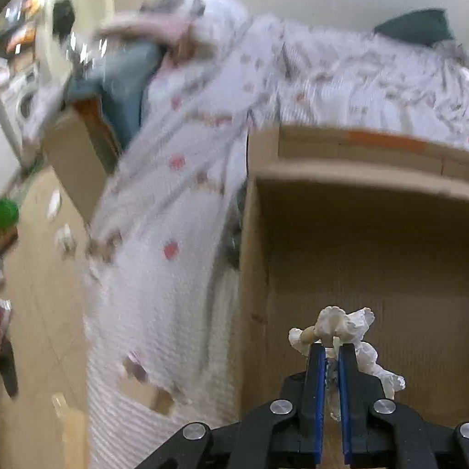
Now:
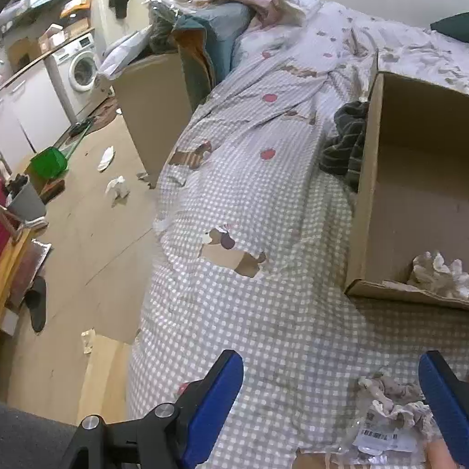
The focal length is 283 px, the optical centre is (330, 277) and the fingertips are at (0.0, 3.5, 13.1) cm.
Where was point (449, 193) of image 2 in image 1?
[372, 289]
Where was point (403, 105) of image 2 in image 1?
[293, 201]
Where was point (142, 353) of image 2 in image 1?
out of view
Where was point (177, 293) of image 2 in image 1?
[110, 427]
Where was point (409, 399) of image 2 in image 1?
out of view
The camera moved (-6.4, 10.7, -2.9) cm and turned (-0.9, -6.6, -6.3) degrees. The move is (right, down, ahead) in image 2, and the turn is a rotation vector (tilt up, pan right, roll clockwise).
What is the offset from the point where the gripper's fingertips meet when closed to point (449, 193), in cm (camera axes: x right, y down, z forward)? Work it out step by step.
In image 1: (372, 289)
Lens distortion: too large to triangulate
Depth by eye ≈ 28.4 cm
Right of the camera ≈ 13.2 cm
Down from the camera ≈ -9.3 cm
From the fingertips = (right, down, depth) - fingertips = (13.2, -9.3, 28.4) - (0.0, 3.5, 13.1) = (13.2, -12.8, 15.3) cm
Between the fingers? no
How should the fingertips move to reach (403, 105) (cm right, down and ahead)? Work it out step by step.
In image 1: (293, 201)
Lens distortion: too large to triangulate
Depth by eye ≈ 22.4 cm
Right of the camera ≈ 6.9 cm
Down from the camera ≈ -16.2 cm
From the fingertips = (right, down, depth) - fingertips = (6.9, -16.2, 22.4) - (0.0, 3.5, 13.1) = (6.9, -19.7, 9.3) cm
Between the fingers? no
